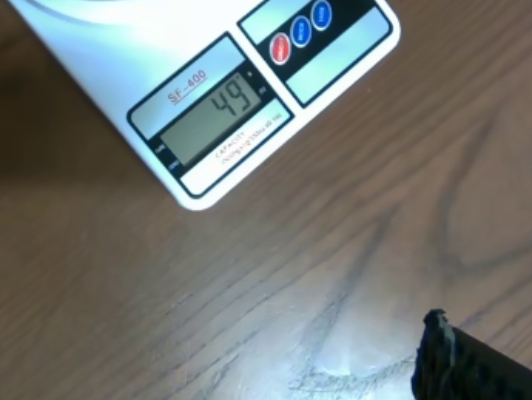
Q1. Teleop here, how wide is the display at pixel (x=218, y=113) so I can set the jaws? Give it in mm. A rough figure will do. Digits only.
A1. 20

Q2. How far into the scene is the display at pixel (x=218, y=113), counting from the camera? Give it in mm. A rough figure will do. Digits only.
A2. 252

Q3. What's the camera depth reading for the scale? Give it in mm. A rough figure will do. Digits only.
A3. 251

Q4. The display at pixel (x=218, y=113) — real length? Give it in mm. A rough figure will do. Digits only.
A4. 51

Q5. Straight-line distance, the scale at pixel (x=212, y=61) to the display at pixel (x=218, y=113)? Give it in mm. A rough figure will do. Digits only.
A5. 26

